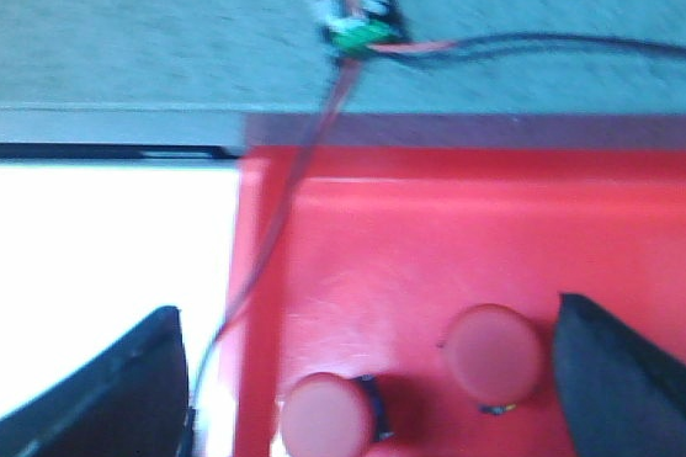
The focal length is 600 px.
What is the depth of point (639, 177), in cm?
31.4
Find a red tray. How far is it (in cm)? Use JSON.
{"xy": [400, 238], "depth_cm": 32.5}
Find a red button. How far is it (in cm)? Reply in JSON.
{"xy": [326, 423], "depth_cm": 22.9}
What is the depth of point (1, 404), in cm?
32.2
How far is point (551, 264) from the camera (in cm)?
31.1
